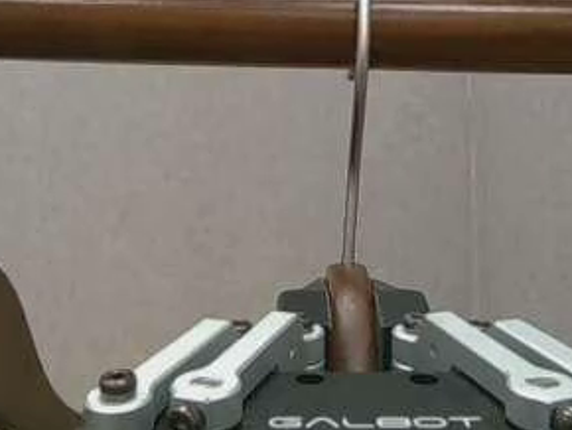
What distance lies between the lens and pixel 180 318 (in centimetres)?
189.0

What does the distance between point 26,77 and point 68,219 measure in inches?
13.40

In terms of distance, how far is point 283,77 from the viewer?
1935 mm

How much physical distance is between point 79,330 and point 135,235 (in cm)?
24.6

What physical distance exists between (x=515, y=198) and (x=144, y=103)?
937mm

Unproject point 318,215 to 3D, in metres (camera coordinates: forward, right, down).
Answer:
(1.976, 0.084, -0.001)

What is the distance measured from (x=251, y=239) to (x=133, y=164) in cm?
34.2

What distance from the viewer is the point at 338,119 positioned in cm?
197.4

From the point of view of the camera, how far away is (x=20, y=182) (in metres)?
1.78

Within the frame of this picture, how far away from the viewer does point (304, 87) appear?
1.95 m

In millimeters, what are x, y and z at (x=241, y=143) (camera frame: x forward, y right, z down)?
(1915, -108, -181)

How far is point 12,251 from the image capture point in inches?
69.98

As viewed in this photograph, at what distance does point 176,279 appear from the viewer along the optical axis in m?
1.89

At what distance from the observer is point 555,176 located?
1.76m

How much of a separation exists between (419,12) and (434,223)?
1888mm

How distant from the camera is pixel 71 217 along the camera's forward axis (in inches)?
71.34

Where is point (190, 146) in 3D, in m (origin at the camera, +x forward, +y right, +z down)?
(1.879, -0.230, -0.168)
